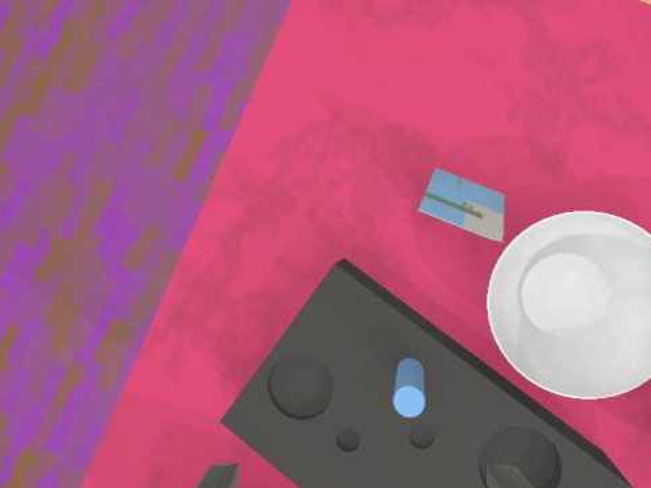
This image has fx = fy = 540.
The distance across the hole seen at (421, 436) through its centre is 14 millimetres.
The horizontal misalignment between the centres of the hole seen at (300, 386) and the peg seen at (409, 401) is 62 millimetres.
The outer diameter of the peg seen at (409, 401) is 14 millimetres.
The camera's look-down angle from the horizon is 80°.
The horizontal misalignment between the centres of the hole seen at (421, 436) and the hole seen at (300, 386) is 71 millimetres.
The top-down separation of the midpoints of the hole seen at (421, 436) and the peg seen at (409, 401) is 36 millimetres.
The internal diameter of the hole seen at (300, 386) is 38 millimetres.
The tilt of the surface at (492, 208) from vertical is 24°.
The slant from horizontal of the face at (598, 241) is 51°.
